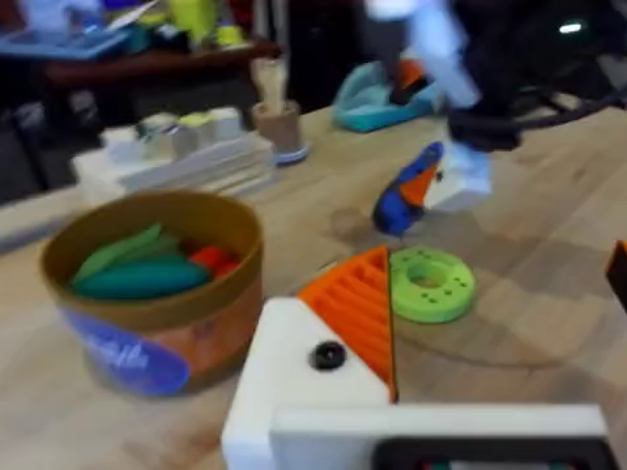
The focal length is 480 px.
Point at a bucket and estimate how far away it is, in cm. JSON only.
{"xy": [167, 344], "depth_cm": 29.2}
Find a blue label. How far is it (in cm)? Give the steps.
Pixel: (141, 364)
Opposite edges: (80, 337), (183, 385)
Size in the image = sqrt((183 - 80)^2 + (385 - 337)^2) = 114 px
Real size: about 7.0 cm
Distance = focal length * real size / size in the image = 480 * 7.0 / 114 = 29.5 cm
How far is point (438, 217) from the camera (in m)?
0.552
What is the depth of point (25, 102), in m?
2.854
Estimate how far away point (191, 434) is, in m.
0.310
